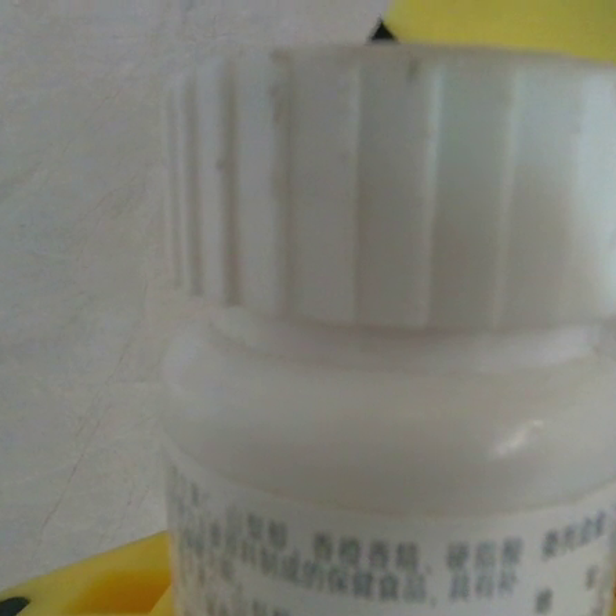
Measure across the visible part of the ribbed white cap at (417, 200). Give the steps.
Real span ≈ 2.3 cm
Endpoints: (412, 328), (424, 46)
Span in the image = √((424 − 412)² + (328 − 46)²) = 282 px
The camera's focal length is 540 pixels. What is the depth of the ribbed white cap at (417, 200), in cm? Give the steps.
Distance from the camera = focal length × real span / span in the image = 540 × 2.3 / 282 = 4.4 cm
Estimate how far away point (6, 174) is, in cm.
32.2
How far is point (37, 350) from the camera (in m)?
0.282
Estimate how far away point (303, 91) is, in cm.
4.5
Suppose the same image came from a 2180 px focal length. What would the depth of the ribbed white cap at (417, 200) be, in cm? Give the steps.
Distance from the camera = focal length × real span / span in the image = 2180 × 2.3 / 282 = 17.8 cm
